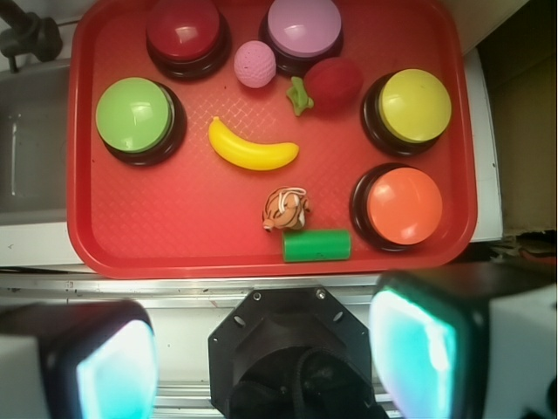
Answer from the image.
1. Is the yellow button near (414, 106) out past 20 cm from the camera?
Yes
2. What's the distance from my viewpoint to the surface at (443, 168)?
29.4 cm
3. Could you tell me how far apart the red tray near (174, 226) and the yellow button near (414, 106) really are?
25.8 cm
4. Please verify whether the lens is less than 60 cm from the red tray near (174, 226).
Yes
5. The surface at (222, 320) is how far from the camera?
28.5 cm
